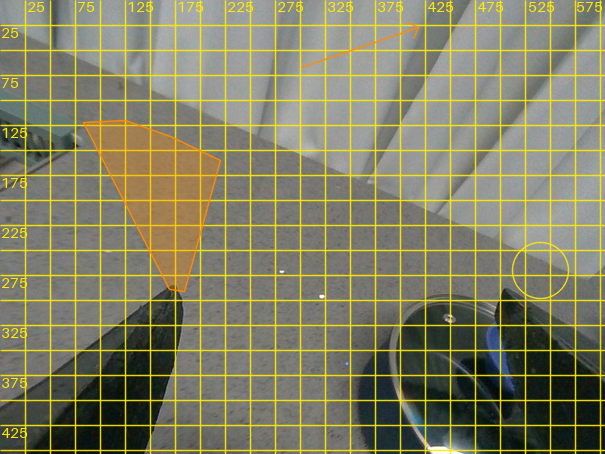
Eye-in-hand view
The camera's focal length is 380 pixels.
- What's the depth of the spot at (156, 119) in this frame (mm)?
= 581
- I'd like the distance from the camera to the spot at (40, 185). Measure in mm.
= 426
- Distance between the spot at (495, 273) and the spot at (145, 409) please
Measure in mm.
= 567
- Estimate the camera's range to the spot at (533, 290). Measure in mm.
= 547
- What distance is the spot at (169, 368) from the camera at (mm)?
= 92
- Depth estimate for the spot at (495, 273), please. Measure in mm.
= 550
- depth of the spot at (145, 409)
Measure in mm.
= 81
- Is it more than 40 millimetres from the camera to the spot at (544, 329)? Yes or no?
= Yes
